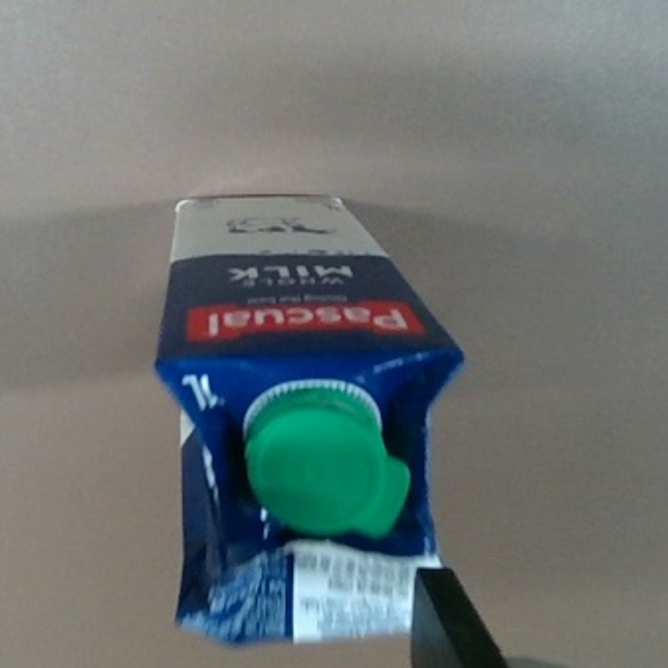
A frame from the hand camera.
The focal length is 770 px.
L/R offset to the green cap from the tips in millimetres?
For the green cap: 29 millimetres right.
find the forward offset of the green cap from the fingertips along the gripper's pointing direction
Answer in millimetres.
That'd be 5 millimetres.
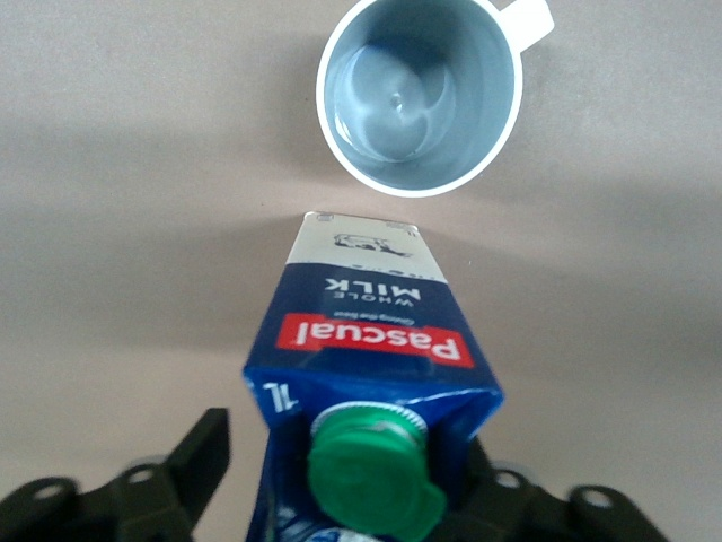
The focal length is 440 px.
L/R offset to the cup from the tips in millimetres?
For the cup: 43 millimetres right.
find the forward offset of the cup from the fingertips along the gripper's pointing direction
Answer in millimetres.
That'd be 107 millimetres.
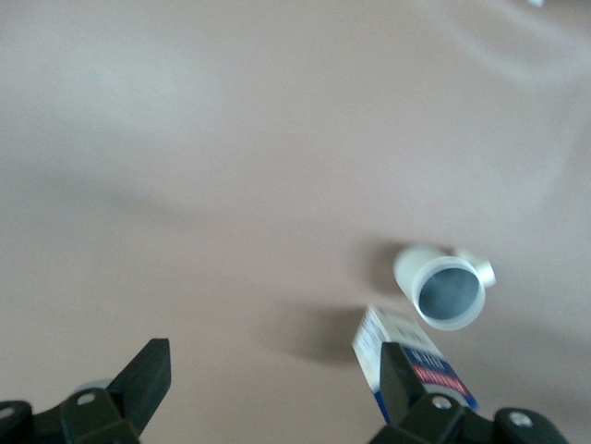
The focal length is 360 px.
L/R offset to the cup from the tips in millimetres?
For the cup: 220 millimetres right.
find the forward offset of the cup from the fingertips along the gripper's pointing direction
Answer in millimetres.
That'd be 346 millimetres.
